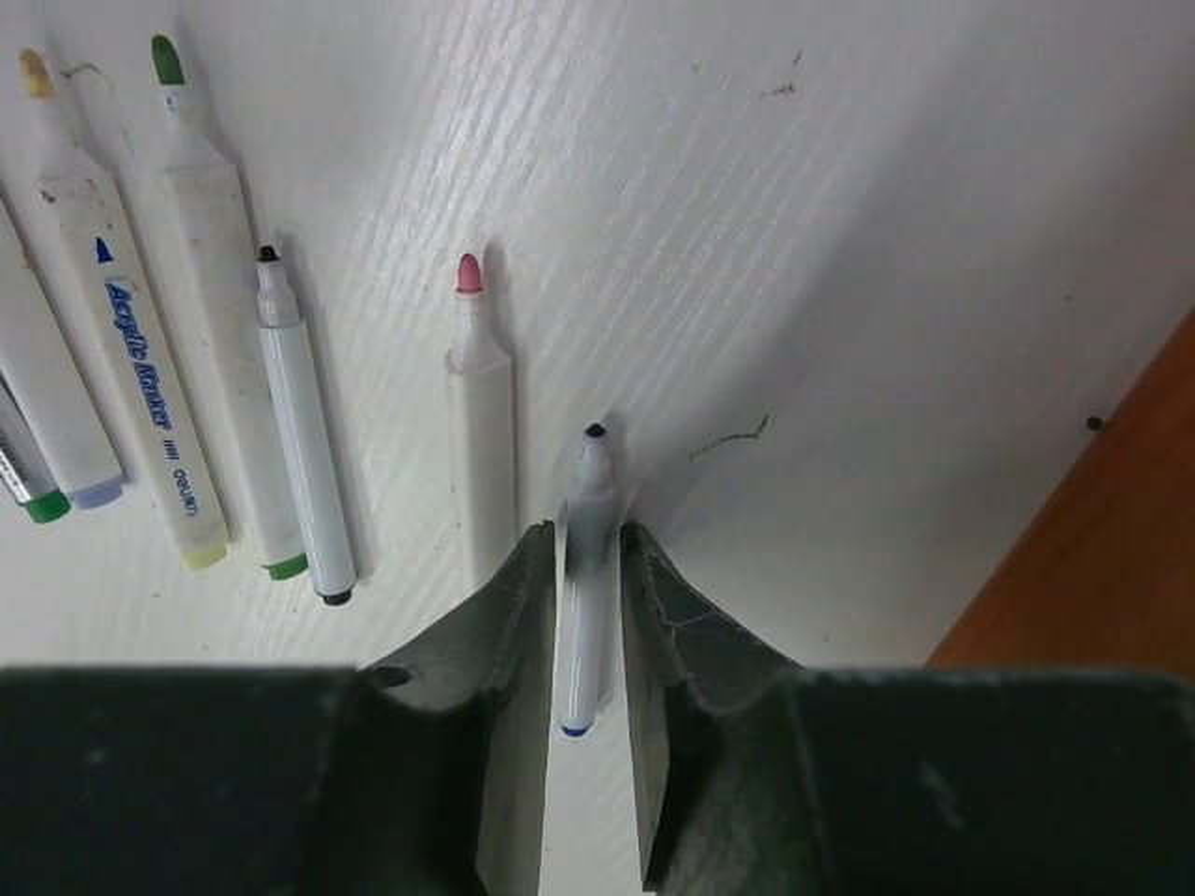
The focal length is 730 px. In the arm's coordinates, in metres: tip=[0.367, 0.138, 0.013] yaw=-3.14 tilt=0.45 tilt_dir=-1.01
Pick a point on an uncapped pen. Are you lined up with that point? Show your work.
Uncapped pen: pixel (583, 618)
Spot straight below the gripper: (588, 532)
Gap right in the picture ≈ -0.001 m
Gap up in the picture ≈ -0.022 m
Picture right, in the arm's axes = (cos(yaw), sin(yaw)) = (cos(-3.14), sin(-3.14)) = (-1.000, -0.002)
Picture up, in the arm's axes = (-sin(yaw), cos(yaw)) = (0.002, -1.000)
Move = gap right · picture right + gap up · picture up = -0.001 · (-1.000, -0.002) + (-0.022) · (0.002, -1.000) = (0.001, 0.022) m
New position = tip + move = (0.367, 0.138) + (0.001, 0.022) = (0.368, 0.160) m
Distance to move = √(0.001² + 0.022²) = 0.022 m
Lined up (within 0.02 m)? 0.022 ≥ 0.02, so no
